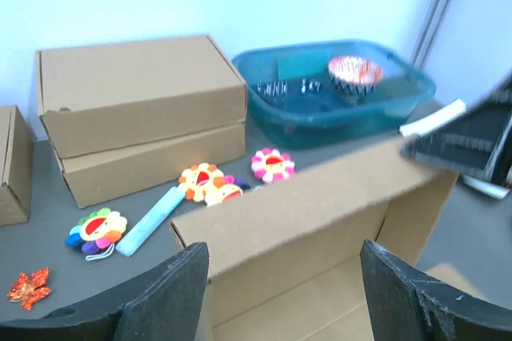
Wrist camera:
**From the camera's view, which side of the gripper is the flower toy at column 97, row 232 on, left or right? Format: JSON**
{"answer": "left"}

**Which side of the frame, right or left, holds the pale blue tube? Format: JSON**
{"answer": "left"}

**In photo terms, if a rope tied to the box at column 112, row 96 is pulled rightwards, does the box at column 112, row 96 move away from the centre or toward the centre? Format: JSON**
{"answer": "toward the centre"}

